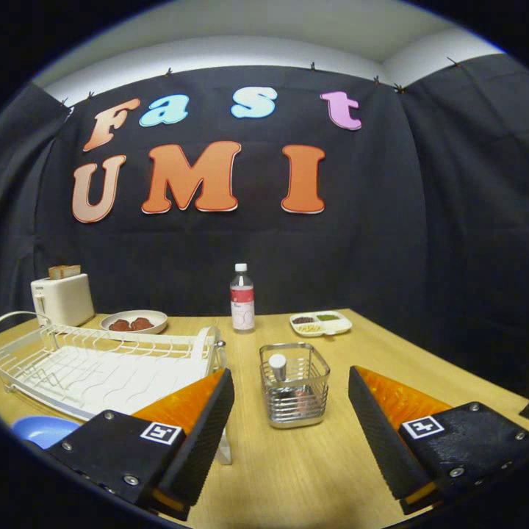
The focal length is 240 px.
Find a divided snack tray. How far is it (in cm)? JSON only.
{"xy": [319, 322], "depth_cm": 61.5}
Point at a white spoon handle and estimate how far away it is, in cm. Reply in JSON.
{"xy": [278, 363], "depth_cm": 19.4}
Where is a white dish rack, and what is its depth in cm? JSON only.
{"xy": [102, 360], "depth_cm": 33.0}
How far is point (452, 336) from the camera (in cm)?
72.9
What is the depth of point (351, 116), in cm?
79.3
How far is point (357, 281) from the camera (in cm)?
87.1
